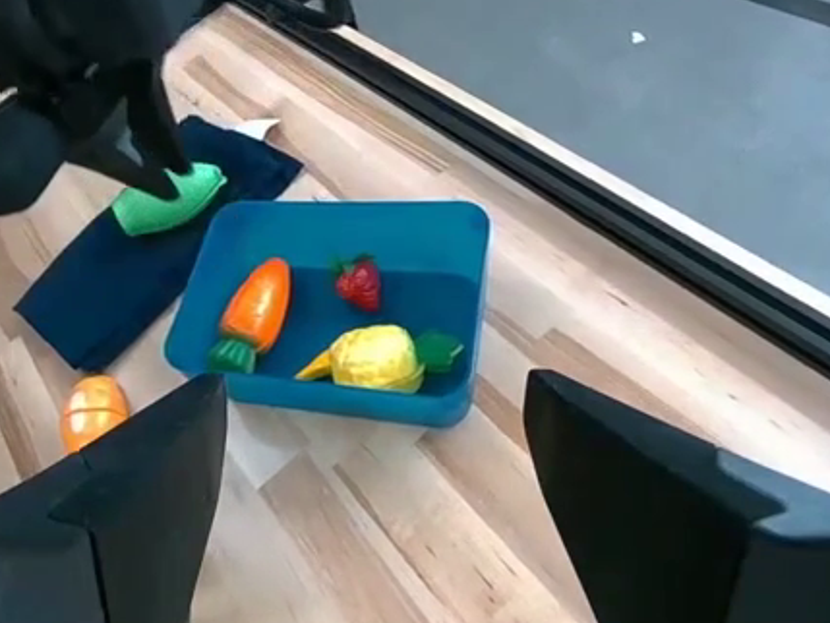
Input: In a selfie-style mirrored version of this photo, is the carrot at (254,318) on the left side?
Output: no
Input: Scanning the photo from its right edge to its left, does the centre come after or before the carrot?
Output: before
